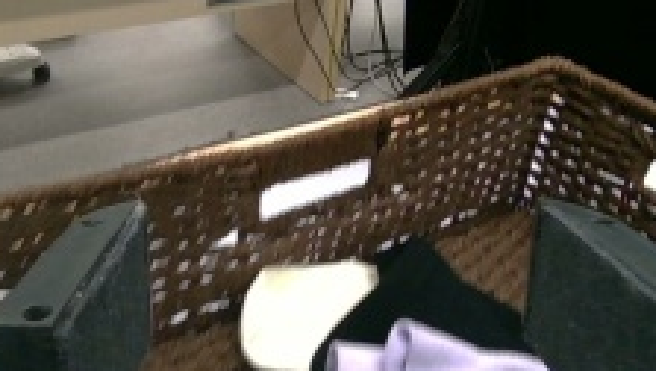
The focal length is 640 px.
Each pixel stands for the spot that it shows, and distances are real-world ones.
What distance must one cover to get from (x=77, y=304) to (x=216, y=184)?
260 mm

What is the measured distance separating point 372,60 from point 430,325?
178.3cm

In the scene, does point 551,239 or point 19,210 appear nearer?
point 551,239

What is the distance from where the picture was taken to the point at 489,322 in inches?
13.29

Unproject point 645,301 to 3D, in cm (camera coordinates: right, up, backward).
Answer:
(3.7, -1.4, -7.7)

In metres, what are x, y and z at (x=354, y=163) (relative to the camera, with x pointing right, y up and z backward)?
(0.015, 0.013, -0.380)

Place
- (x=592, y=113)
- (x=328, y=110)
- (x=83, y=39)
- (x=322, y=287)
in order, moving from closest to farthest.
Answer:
(x=322, y=287)
(x=592, y=113)
(x=328, y=110)
(x=83, y=39)

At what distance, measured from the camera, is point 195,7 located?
1562mm

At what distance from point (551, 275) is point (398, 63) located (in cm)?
203.8

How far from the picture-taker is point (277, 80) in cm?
203.1

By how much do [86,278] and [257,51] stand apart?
217.0 cm

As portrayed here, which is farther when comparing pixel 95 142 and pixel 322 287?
pixel 95 142

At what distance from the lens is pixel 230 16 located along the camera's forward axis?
7.450ft

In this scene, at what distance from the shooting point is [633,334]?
7.9cm

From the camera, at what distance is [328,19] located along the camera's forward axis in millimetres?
1806

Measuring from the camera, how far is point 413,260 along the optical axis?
1.145ft

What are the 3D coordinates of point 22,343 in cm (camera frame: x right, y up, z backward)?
(-3.3, -1.7, -6.5)

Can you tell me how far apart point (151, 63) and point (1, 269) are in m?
1.88

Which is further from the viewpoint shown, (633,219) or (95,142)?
(95,142)

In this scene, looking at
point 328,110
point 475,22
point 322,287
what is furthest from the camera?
point 328,110

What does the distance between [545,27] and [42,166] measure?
125.9cm

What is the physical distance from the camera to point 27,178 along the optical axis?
149.6cm

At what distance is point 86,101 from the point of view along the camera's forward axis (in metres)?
1.82
